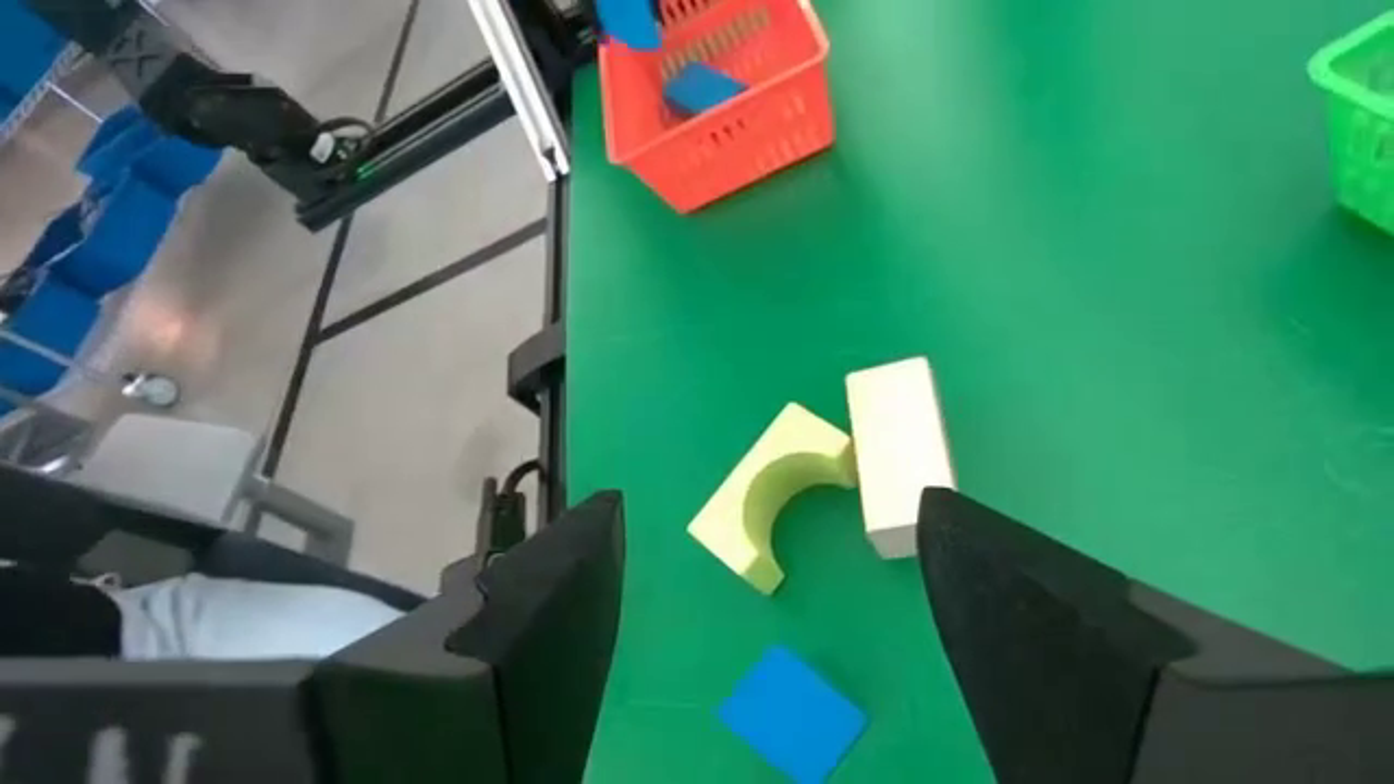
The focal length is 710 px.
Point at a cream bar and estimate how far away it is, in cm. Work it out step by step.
Location: (894, 454)
Endpoints: (859, 466), (949, 451)
Span in pixels = sqrt((949 - 859)**2 + (466 - 451)**2) = 91 px
Real span ~ 2.8 cm
Distance = focal length * real span / span in pixels = 710 * 2.8 / 91 = 21.8 cm
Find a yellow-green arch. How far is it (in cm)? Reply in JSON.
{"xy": [776, 499], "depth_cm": 26.0}
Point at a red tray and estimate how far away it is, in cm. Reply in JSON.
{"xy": [719, 109], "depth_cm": 31.7}
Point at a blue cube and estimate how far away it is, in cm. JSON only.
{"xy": [793, 713], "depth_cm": 21.6}
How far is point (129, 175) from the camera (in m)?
2.472
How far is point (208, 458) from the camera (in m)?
0.666
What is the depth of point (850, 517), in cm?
25.3
